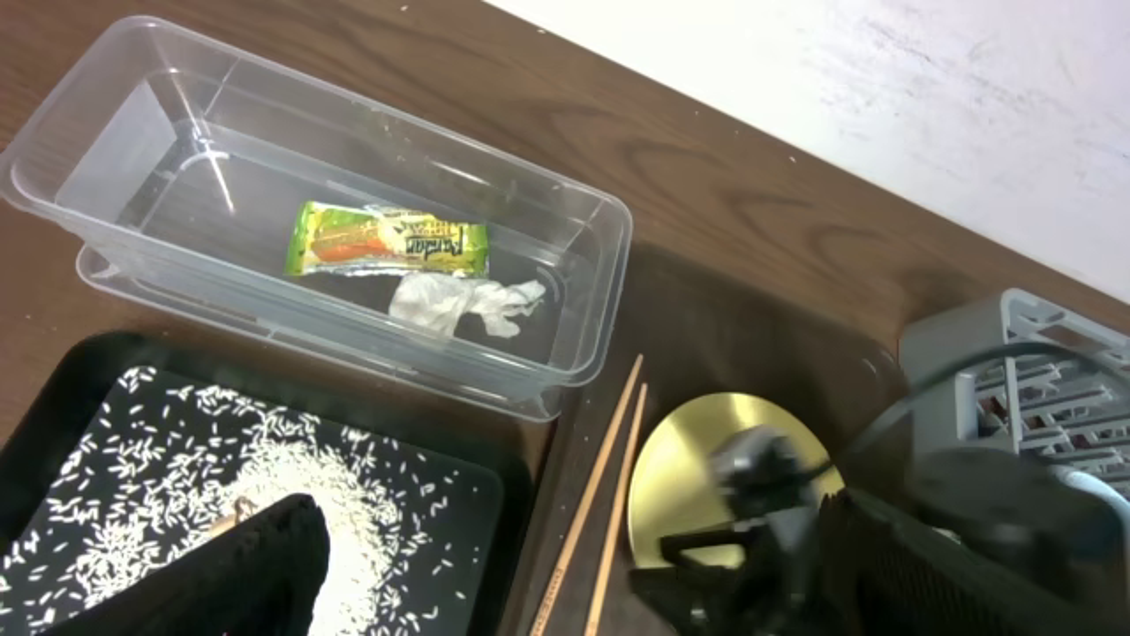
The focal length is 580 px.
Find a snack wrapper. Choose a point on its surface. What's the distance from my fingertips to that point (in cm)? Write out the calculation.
Where the fingertips would meet: pixel (563, 521), depth ≈ 9.5 cm
Snack wrapper: pixel (382, 239), depth ≈ 41.0 cm
Ahead = object depth - fingertip depth = 41.0 - 9.5 = 31.5 cm
Right of the fingertips ≈ -13.3 cm
Down from the fingertips ≈ -9.0 cm
Straight-line distance = √(ahead² + right² + down²) = √(31.5² + (-13.3)² + (-9.0)²) = 35.4 cm
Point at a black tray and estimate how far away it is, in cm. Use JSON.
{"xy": [108, 354], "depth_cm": 34.4}
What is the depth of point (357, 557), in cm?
34.7
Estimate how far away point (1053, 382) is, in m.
0.530
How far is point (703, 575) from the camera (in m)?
0.303
